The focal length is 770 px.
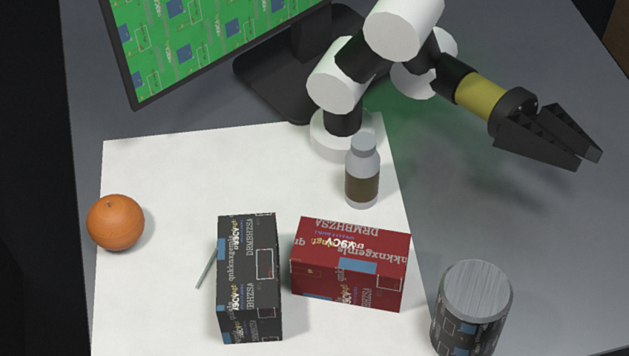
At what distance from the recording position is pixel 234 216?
0.88 metres

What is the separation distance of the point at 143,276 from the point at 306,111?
319 mm

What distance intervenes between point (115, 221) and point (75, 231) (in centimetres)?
102.7

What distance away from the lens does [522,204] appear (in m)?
0.98

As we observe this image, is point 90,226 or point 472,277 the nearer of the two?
point 472,277

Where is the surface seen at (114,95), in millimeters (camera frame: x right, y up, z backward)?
(-287, 119, -1112)

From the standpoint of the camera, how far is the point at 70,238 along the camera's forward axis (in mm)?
1853

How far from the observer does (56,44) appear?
2276mm

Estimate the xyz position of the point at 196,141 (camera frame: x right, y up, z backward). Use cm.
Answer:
(-16.0, 5.0, -105.2)

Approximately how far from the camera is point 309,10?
1.04 meters

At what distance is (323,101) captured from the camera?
0.95m

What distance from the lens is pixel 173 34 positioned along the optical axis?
0.91 meters

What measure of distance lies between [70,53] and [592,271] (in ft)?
2.62

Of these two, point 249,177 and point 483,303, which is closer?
point 483,303

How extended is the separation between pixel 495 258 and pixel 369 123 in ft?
0.79

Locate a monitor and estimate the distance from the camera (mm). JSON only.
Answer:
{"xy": [219, 33], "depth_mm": 954}

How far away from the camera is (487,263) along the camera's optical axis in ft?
2.61
